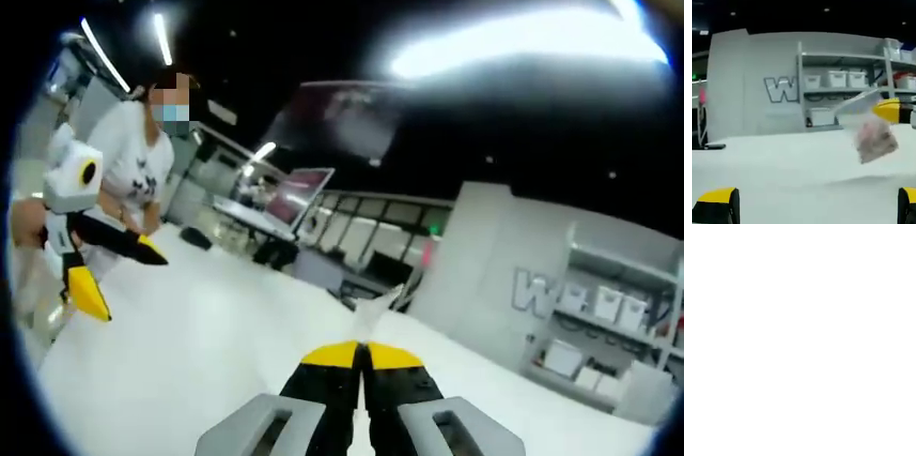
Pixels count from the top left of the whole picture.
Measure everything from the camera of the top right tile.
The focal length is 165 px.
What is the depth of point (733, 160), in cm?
42.9
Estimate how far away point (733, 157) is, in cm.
47.4
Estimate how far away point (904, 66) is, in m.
2.96
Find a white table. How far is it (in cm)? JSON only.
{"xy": [800, 166], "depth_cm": 38.1}
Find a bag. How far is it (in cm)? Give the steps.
Location: (874, 140)
Edges: (855, 97), (880, 157)
Size in the image = √((880 − 855)² + (157 − 97)²) = 65 px
Physical size ≈ 11.6 cm
Depth = focal length × physical size ÷ size in the image = 165 × 11.6 ÷ 65 = 29.4 cm
